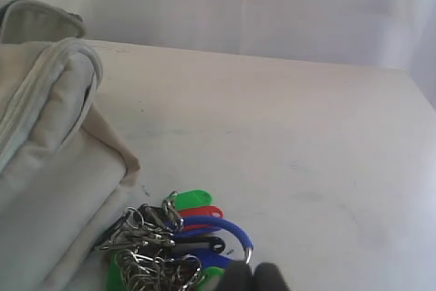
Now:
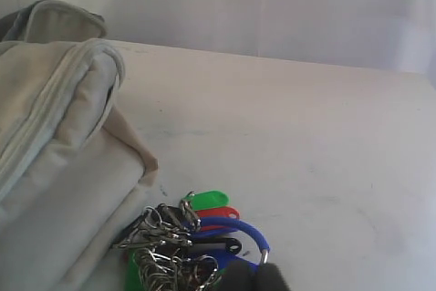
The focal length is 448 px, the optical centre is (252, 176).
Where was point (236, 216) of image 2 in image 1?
[220, 215]
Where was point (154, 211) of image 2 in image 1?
[136, 211]
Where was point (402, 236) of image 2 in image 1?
[385, 231]
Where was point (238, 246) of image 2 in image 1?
[222, 245]
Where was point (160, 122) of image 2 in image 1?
[141, 122]
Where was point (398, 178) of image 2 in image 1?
[380, 173]
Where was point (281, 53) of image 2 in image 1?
[263, 51]
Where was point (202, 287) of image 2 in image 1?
[184, 287]
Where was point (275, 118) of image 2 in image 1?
[258, 116]
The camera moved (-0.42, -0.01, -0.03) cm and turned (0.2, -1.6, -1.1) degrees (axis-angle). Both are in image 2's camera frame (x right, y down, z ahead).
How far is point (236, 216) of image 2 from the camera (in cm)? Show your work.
Same point in image 1: (220, 215)
Lens distortion: small
Without the rotation = (220, 215) rotated by (-0.2, 1.6, 1.1) degrees = (232, 216)
Parallax in x = 232 - 236 = -4 px, too small to triangulate
Estimated depth: about 37.6 cm
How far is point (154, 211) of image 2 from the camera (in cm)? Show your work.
Same point in image 1: (136, 211)
Lens distortion: small
Without the rotation = (136, 211) rotated by (-0.2, 1.6, 1.1) degrees = (149, 210)
Parallax in x = 149 - 154 = -5 px, too small to triangulate
Estimated depth: about 35.7 cm
